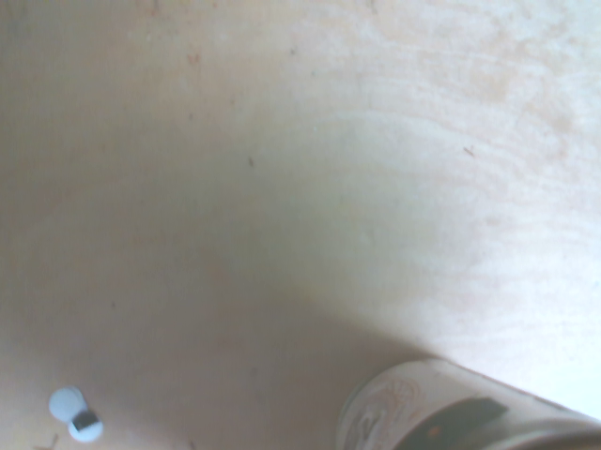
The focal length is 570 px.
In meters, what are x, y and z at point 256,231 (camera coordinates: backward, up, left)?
(-0.147, -0.003, 0.012)

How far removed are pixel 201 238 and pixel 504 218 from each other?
0.264 ft

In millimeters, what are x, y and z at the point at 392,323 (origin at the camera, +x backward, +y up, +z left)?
(-151, -28, -24)

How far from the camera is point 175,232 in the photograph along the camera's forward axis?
14.5 cm

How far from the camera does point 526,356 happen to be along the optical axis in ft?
0.506

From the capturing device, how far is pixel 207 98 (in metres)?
0.144

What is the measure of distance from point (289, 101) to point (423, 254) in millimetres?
54

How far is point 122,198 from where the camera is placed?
14.4 centimetres

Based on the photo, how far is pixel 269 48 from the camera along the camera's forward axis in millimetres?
145

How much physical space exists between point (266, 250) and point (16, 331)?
0.214 ft

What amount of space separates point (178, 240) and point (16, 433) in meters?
0.063

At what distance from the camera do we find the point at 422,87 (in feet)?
0.489

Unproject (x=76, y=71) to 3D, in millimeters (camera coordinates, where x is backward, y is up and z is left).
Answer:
(-142, 37, 55)

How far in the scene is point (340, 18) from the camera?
0.146 metres

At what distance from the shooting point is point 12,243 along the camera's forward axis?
143mm

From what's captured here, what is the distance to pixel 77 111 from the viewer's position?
142 mm

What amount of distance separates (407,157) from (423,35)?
0.103ft
